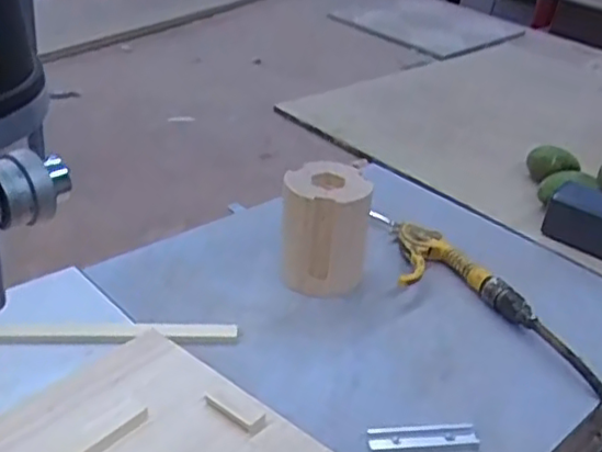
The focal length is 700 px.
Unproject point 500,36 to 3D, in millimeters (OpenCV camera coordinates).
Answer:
(391, -370, 1350)

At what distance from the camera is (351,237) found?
0.610 m

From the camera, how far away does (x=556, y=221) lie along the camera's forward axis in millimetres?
719

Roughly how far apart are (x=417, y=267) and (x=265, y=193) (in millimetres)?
232

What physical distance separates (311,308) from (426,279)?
0.118m

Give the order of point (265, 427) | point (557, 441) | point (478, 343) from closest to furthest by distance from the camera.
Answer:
point (265, 427)
point (557, 441)
point (478, 343)

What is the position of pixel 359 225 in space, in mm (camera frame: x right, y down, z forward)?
(52, 0, 617)

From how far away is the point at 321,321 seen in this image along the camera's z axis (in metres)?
0.600

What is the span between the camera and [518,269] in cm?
72.5

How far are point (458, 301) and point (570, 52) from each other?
0.807 meters

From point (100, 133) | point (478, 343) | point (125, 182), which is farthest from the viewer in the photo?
point (100, 133)

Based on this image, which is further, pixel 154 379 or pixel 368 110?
pixel 368 110

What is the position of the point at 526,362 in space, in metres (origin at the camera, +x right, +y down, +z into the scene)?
(0.187, 0.113, 0.569)

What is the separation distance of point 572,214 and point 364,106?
40.0cm

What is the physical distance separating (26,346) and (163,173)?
323 mm

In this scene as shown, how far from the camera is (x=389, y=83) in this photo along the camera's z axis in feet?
3.302

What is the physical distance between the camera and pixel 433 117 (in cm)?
99.5

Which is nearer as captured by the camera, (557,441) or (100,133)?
(557,441)

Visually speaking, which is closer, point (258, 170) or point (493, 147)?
point (258, 170)

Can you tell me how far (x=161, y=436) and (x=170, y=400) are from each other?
1.09 inches

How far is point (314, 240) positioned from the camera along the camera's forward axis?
601 millimetres

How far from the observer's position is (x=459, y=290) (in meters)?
0.649

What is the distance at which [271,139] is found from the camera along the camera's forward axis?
2.985ft
